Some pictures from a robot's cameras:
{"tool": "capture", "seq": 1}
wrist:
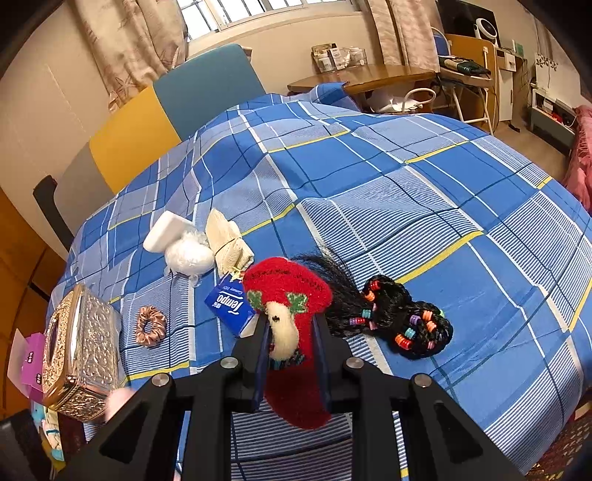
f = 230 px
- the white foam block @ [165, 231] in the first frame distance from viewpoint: 26 cm
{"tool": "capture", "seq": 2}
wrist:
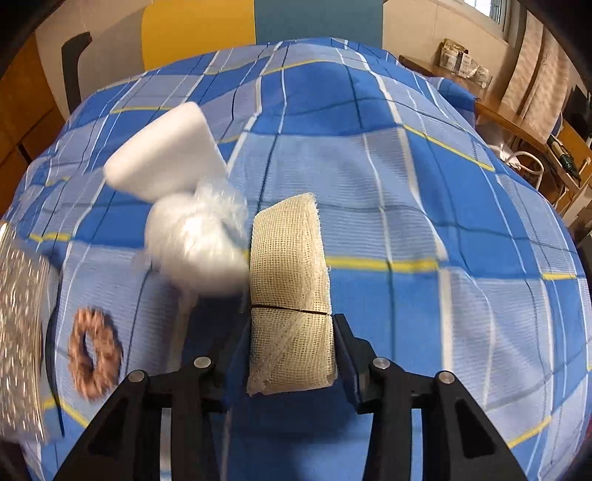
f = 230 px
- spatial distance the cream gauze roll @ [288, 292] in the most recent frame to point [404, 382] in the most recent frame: 7 cm
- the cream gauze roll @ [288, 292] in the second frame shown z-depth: 11 cm
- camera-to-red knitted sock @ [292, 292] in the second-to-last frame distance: 11 cm
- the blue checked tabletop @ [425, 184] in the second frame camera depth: 18 cm
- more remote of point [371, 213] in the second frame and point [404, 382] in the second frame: point [371, 213] in the second frame
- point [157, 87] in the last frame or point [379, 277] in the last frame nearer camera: point [379, 277] in the last frame
